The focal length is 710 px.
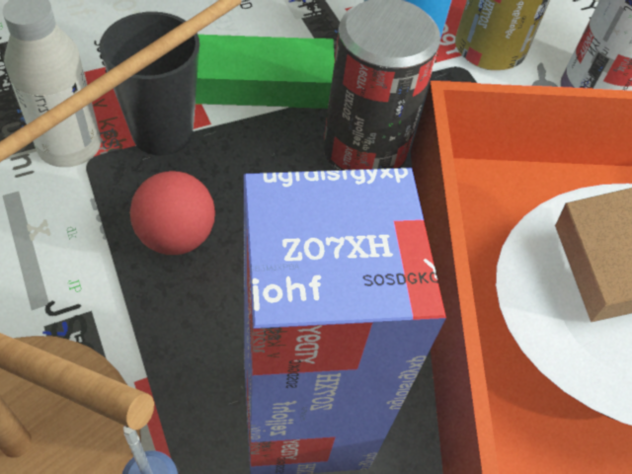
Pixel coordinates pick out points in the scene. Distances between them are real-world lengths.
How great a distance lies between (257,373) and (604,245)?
0.790 ft

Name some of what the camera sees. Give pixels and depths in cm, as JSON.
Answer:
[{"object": "block", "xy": [265, 71], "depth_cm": 56.2}, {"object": "ball", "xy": [172, 212], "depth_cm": 45.1}, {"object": "box", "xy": [332, 314], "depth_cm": 25.8}]

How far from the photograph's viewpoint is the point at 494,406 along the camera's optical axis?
449mm

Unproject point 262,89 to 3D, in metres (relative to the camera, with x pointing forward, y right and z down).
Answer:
(0.564, -0.043, -0.118)

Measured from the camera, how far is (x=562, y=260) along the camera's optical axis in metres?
0.473

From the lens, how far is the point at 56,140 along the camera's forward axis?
0.507 m

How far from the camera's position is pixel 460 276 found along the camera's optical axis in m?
0.414

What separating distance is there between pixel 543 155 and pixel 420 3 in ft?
0.498

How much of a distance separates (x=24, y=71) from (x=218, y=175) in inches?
6.09

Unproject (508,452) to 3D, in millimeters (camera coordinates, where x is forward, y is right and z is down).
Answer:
(433, 115, 130)

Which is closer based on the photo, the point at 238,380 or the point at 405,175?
the point at 405,175

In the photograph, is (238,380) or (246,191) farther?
(238,380)

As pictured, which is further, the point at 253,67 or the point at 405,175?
the point at 253,67

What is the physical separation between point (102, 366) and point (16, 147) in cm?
21.4

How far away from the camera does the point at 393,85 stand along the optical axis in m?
0.459

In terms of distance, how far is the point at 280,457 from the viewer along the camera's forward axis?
386 millimetres

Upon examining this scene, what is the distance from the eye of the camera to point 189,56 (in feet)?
1.679

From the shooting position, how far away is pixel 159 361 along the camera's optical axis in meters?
0.449
